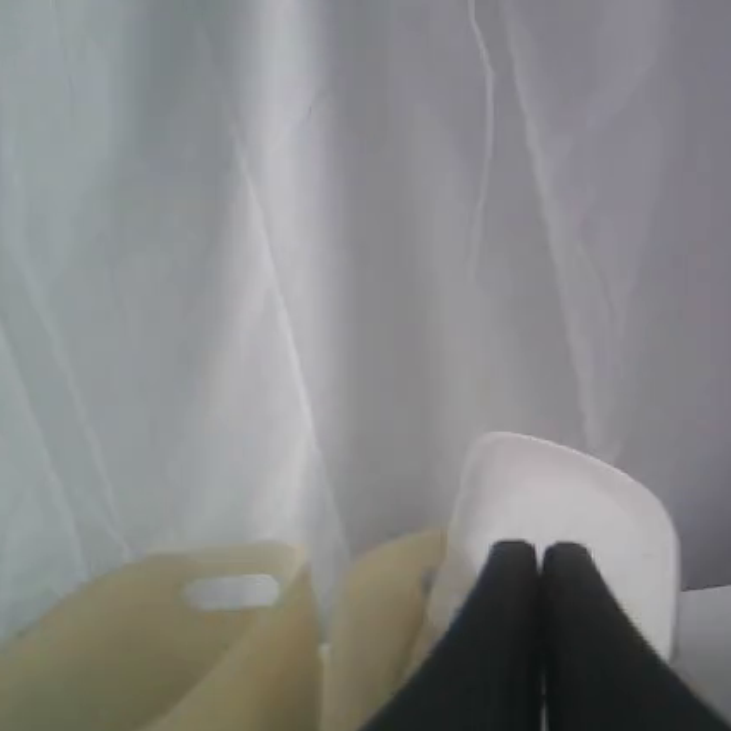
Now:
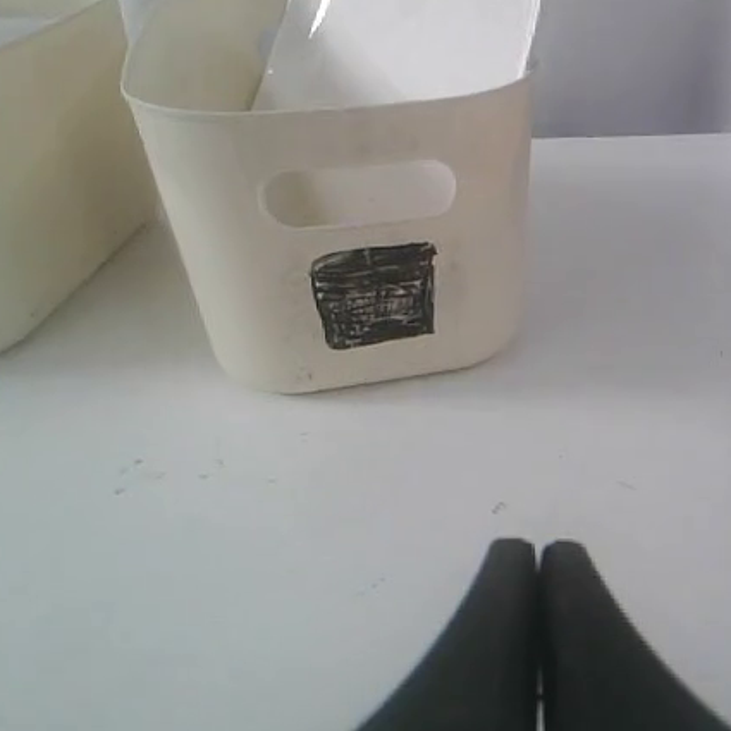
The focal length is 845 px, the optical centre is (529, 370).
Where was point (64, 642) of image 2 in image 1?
out of view
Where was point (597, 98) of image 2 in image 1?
[725, 533]
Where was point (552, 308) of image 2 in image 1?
out of view
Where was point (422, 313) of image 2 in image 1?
out of view
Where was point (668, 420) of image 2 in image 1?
out of view
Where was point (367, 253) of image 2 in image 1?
out of view
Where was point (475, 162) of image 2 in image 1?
out of view
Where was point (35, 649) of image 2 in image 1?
out of view
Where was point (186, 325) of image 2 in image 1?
out of view
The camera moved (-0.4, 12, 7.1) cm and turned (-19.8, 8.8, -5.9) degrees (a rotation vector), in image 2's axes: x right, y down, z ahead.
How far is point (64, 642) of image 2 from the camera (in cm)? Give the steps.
In image 1: out of view, so can't triangulate
Depth ≈ 28.1 cm
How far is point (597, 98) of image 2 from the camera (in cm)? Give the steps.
In image 1: (725, 533)
Lens distortion: small
Without the rotation = (725, 533) rotated by (19.8, -8.8, 5.9) degrees = (588, 250)
Disparity in y = 250 - 98 = 152 px
Pixels from centre = 250 - 370 = -120 px
Depth = (focal length * move down - pixels from centre * move ahead) / disparity = (845 * 12 - (-120) * 7.1) / 152 = (10140 - (-852)) / 152 = 10992 / 152 = 72.3 cm
